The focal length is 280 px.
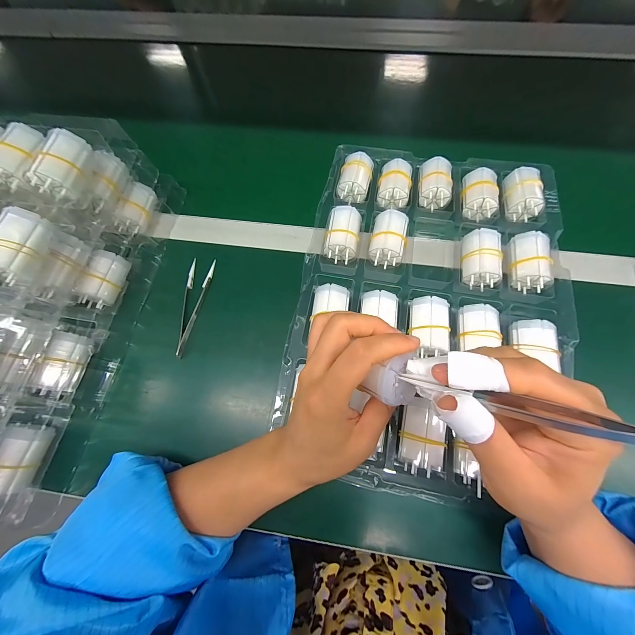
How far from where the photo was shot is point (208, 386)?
1.520 feet

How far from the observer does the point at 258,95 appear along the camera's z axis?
3.372 ft

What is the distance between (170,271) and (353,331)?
29.6 centimetres

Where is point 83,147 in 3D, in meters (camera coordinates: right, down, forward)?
(-0.235, -0.170, 0.276)

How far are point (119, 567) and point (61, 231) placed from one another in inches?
11.29

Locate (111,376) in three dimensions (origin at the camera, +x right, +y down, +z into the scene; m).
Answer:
(-0.230, 0.065, 0.306)

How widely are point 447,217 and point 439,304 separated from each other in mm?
140

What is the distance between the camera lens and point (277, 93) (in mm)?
1042

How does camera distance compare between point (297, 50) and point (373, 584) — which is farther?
point (297, 50)

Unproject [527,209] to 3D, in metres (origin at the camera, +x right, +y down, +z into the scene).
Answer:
(0.255, -0.131, 0.335)

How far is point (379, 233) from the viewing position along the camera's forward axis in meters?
0.317

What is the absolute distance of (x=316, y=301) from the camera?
0.972ft

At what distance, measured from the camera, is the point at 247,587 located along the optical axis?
22.4 centimetres

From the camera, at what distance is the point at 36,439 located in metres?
0.261

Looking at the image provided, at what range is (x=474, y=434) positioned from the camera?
13.5 centimetres

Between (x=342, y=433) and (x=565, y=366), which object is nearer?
(x=342, y=433)

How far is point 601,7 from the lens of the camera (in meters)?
1.186

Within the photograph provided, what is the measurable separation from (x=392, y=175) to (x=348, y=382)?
0.987ft

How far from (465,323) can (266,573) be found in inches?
11.62

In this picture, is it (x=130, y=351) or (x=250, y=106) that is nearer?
(x=130, y=351)

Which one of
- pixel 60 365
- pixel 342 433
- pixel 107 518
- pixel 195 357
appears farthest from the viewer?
pixel 195 357

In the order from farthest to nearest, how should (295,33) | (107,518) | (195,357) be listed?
(295,33) → (195,357) → (107,518)

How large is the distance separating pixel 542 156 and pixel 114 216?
183.6cm
